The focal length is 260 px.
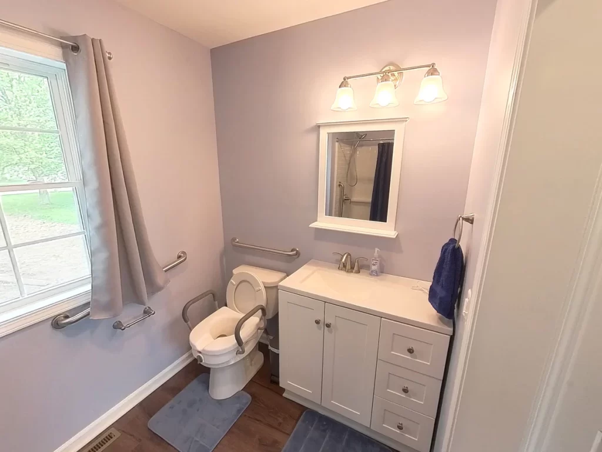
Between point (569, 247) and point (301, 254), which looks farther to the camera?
point (301, 254)

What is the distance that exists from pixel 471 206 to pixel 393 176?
1.57 ft

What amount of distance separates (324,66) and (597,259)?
61.0 inches

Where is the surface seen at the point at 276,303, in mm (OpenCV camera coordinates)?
(-180, 576, 1942)

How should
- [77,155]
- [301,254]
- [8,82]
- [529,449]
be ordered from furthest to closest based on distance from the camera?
[301,254], [77,155], [8,82], [529,449]

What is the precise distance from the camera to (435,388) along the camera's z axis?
1.26 m

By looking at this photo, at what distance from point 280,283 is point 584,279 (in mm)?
1271

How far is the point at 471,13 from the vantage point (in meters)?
1.24

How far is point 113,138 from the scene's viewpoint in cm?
130

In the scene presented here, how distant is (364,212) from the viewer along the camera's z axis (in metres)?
1.67

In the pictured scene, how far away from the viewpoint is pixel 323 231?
1840 millimetres

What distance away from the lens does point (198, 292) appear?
213 centimetres

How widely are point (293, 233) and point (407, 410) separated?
123cm

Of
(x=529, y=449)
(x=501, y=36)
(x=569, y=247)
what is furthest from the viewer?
(x=501, y=36)

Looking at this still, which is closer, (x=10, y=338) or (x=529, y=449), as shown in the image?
(x=529, y=449)

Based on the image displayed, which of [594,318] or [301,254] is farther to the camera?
[301,254]

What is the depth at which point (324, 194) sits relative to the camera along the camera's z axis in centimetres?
176

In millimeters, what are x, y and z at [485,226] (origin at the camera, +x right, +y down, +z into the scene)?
(488, 1, 695)

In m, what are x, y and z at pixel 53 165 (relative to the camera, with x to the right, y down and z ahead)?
(-1.25, -0.31, 1.33)

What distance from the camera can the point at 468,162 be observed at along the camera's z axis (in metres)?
1.37

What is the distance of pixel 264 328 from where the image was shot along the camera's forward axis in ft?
6.14

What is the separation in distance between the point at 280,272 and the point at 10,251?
1.46 meters

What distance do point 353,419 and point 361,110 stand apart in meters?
1.81
